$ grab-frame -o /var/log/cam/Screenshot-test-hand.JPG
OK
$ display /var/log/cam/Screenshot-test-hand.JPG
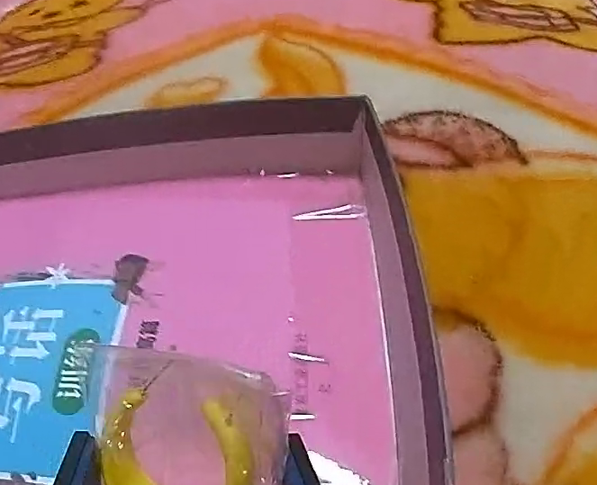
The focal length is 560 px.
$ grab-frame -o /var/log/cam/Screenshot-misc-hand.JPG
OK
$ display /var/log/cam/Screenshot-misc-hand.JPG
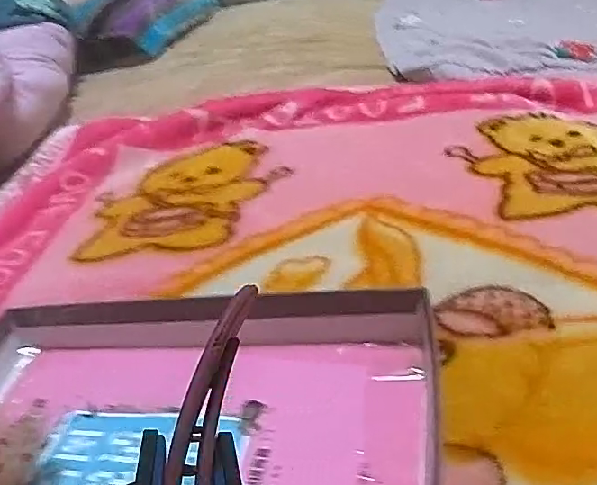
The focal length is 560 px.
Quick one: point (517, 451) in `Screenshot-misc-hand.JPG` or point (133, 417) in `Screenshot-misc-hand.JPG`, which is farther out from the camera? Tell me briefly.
Point (133, 417) in `Screenshot-misc-hand.JPG` is farther.
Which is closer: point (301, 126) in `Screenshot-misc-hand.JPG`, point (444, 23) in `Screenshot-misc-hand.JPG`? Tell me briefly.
Point (301, 126) in `Screenshot-misc-hand.JPG` sits closer.
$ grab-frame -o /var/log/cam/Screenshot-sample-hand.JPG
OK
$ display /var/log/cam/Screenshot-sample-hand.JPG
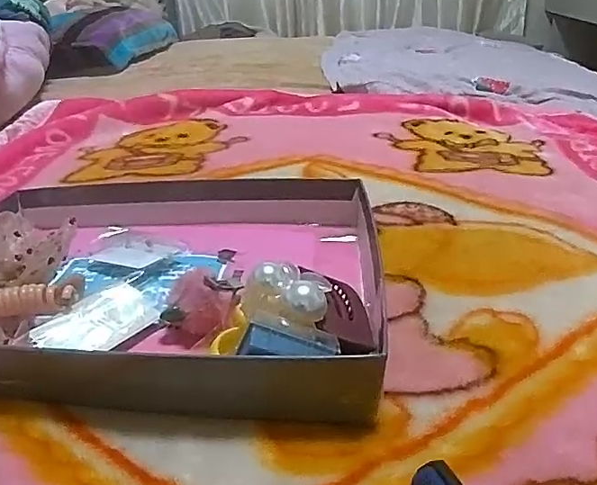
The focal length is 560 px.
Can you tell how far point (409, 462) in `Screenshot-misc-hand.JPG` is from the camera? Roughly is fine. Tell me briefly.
Close to 10 inches.
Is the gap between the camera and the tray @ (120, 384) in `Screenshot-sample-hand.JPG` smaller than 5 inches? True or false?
False
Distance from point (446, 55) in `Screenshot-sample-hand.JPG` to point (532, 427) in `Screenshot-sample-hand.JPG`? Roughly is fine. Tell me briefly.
Roughly 51 inches.
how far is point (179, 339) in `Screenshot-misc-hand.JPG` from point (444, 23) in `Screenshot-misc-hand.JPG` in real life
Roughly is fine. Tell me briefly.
Close to 32 inches.
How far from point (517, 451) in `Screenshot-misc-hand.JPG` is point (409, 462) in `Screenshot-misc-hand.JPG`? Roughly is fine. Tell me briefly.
Around 2 inches, point to point.
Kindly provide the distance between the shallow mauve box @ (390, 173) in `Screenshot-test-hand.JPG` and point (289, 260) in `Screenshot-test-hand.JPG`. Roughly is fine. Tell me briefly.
That's roughly 2 inches.
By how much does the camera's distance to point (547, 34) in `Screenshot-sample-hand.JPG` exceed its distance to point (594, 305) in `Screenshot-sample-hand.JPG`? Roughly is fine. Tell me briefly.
Approximately 95 inches.
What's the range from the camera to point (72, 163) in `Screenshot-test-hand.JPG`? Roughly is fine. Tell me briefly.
Somewhere near 10 inches.
